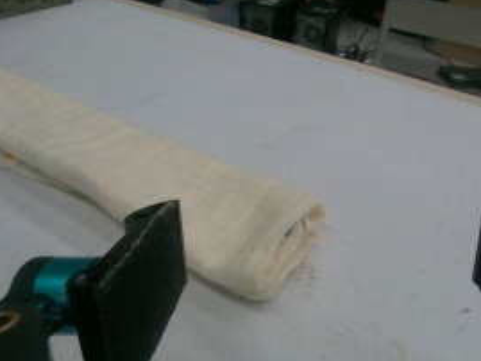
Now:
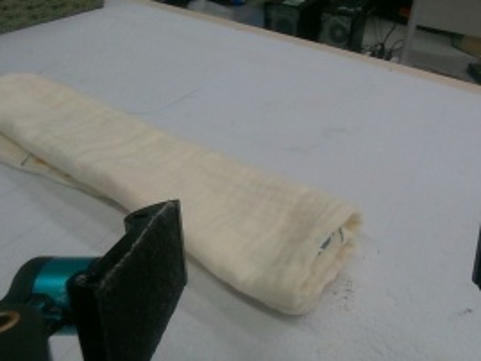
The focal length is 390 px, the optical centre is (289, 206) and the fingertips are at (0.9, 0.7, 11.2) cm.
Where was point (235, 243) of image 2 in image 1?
[203, 234]
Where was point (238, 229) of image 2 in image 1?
[206, 220]
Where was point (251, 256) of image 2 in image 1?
[218, 245]
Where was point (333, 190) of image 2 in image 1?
[299, 184]
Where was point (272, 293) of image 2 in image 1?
[236, 280]
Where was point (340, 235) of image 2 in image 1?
[303, 224]
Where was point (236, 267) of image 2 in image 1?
[204, 255]
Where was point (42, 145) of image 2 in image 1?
[9, 140]
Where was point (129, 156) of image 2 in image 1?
[99, 151]
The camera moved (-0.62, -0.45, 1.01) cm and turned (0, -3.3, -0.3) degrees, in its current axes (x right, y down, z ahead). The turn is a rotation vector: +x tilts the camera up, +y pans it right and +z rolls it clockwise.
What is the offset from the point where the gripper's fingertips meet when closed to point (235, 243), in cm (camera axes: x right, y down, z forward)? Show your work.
Same point in image 1: (203, 234)
Lens distortion: small, but the point shifts too little to triangulate reliably
Depth by eye ≈ 19.7 cm
Right of the camera = (x - centre x) * depth / focal length = (235 - 289) * 19.7 / 390 = -2.7 cm
Down from the camera = (y - centre y) * depth / focal length = (243 - 206) * 19.7 / 390 = 1.9 cm
From the fingertips = (right, down, depth) - fingertips = (-2.7, 1.9, 19.7) - (0.9, 0.7, 11.2) = (-3.6, 1.2, 8.5) cm
Between the fingers? no
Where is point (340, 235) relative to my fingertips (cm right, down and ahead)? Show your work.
Same point in image 1: (303, 224)
Lens distortion: small
With the camera's turn undone = (303, 224) rotated by (0, 3.3, 0.3) degrees = (325, 224)
Shift in x = 325 - 340 = -15 px
Pixels from centre = 325 - 289 = 36 px
Depth = (focal length * move right - pixels from centre * move ahead) / shift = (390 * (-0.62) - 36 * 1.01) / (-15) = (-241.8 - 36.36) / (-15) = -278.16 / (-15) = 18.5 cm
Right of the camera = (x - centre x) * depth / focal length = (340 - 289) * 18.5 / 390 = 2.4 cm
Down from the camera = (y - centre y) * depth / focal length = (235 - 206) * 18.5 / 390 = 1.4 cm
From the fingertips = (right, down, depth) - fingertips = (2.4, 1.4, 18.5) - (0.9, 0.7, 11.2) = (1.5, 0.7, 7.3) cm
Between the fingers? no
